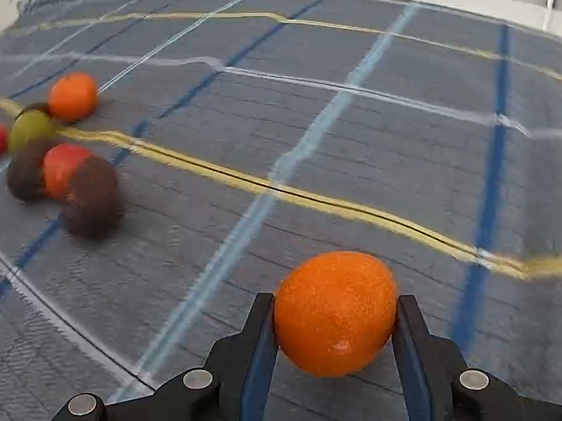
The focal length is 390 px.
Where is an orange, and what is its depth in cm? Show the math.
Pixel: (337, 303)
Edges: (335, 252), (335, 376)
Span in pixels = 376 - 252 = 124 px
Physical span ≈ 3.6 cm
Distance from the camera = focal length * physical span / span in pixels = 390 * 3.6 / 124 = 11.3 cm
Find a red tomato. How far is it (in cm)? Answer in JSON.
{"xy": [64, 159], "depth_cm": 18.2}
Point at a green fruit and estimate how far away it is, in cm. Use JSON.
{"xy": [32, 125], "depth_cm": 20.3}
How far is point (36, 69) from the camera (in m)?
0.351
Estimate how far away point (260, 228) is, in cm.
18.1
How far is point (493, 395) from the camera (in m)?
0.070
